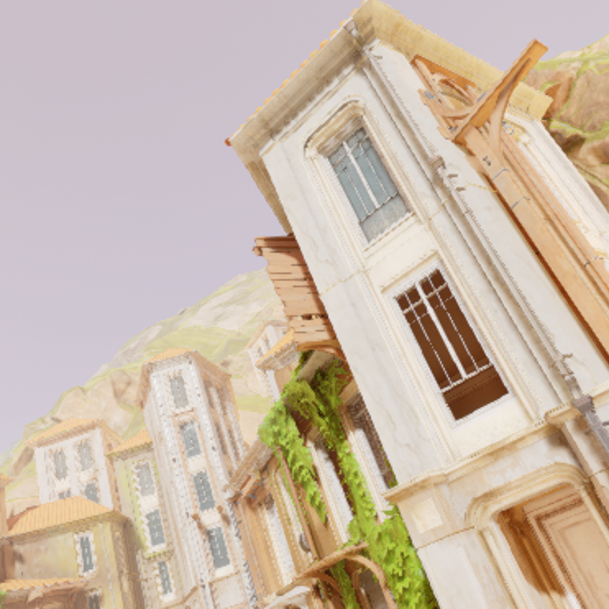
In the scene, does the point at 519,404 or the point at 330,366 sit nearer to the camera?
the point at 519,404

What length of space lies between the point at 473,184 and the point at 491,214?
0.65 m

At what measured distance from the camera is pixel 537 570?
8786mm

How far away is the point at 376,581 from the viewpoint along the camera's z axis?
1198 centimetres

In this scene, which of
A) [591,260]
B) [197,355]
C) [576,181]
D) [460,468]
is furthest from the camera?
[197,355]

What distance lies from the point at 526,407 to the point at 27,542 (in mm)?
35895

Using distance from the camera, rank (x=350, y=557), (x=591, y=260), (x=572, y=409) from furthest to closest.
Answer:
(x=350, y=557), (x=591, y=260), (x=572, y=409)

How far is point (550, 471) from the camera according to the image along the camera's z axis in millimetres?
7106

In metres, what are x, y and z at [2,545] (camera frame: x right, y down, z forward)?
(-19.21, 15.41, 32.27)

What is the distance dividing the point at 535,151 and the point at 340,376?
23.9 feet

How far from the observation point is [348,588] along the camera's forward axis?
12814 mm

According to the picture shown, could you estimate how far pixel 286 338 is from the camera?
21.4 m

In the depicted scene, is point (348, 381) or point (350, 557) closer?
point (350, 557)

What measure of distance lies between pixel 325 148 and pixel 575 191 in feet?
19.4

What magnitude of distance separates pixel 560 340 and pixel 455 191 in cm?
292

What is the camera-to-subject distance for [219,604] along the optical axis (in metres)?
30.2

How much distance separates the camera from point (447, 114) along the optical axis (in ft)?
32.0

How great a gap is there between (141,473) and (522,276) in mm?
38894

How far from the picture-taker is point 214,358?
75.3 m

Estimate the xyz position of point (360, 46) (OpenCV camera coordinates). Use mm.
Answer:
(1120, -5021, 11025)

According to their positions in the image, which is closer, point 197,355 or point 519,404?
point 519,404

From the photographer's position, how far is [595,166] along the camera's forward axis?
12773mm

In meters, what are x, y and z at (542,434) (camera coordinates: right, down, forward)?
(3.34, 1.83, 7.13)
